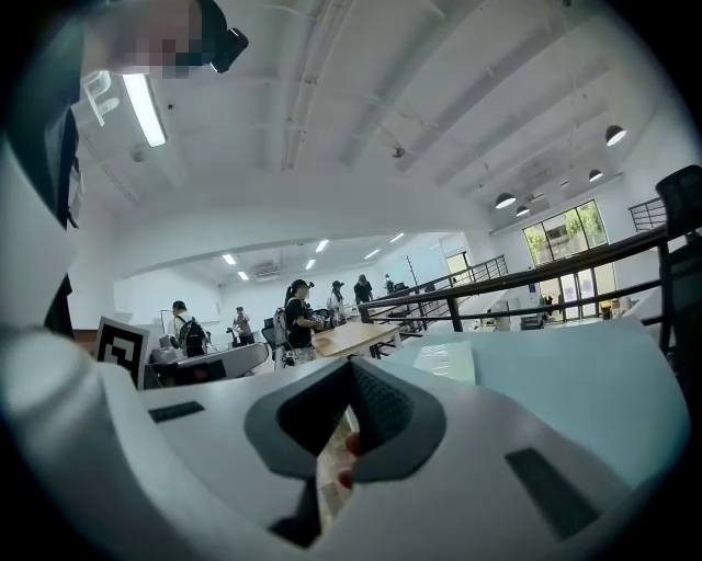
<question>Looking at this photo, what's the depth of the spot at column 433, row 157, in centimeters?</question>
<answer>320 centimeters from the camera.</answer>
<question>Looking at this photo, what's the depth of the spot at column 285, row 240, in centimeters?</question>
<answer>223 centimeters from the camera.</answer>
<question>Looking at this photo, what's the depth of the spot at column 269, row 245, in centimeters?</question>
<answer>219 centimeters from the camera.</answer>
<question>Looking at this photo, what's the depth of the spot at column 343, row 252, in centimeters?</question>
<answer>611 centimeters from the camera.</answer>
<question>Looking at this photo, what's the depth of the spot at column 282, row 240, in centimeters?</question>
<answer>220 centimeters from the camera.</answer>
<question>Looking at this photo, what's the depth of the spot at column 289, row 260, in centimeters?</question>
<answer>604 centimeters from the camera.</answer>
